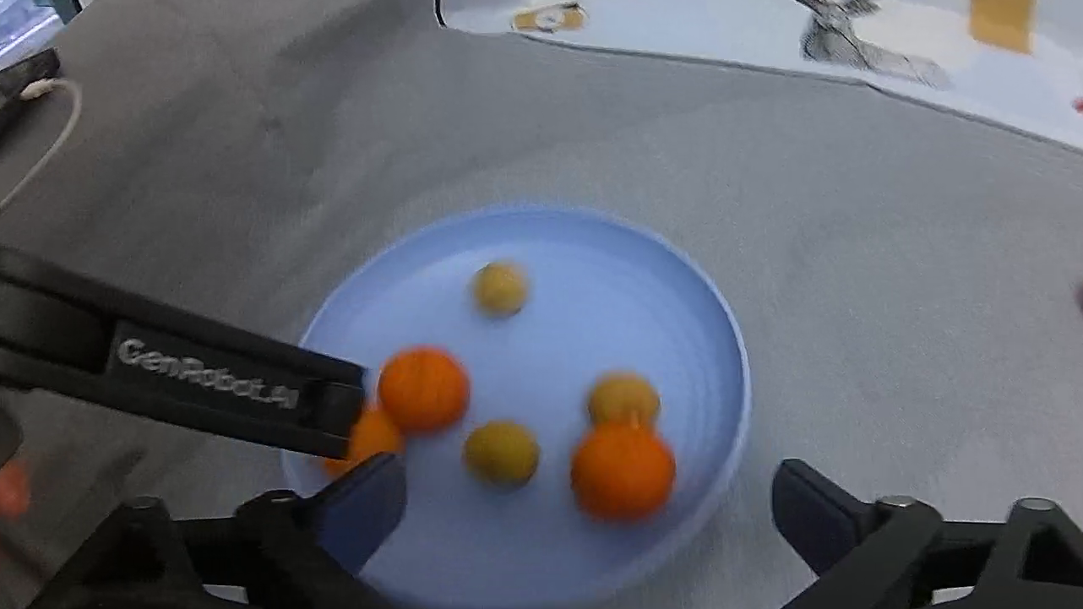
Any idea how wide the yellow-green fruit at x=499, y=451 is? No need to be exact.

Roughly 0.03m

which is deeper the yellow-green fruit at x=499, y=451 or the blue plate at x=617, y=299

The blue plate

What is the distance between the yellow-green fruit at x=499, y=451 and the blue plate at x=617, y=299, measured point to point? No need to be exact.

Roughly 0.09m

